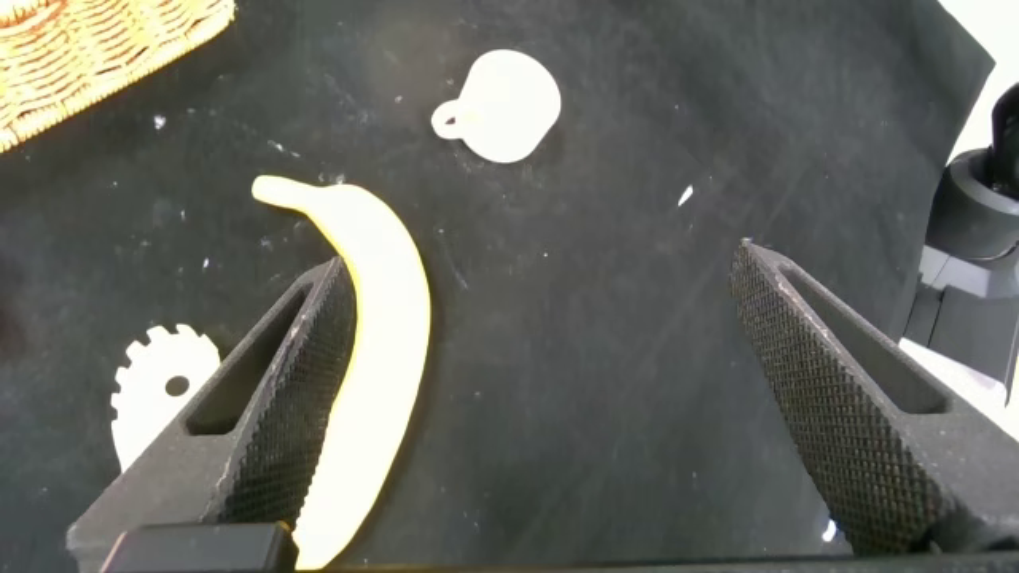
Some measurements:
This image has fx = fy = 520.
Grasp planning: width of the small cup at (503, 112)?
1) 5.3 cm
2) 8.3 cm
1

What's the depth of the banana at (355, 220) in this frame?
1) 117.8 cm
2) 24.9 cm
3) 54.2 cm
2

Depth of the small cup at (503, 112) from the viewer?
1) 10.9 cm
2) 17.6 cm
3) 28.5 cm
3

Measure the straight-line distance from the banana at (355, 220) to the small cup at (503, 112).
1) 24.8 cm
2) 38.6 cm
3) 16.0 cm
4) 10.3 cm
4

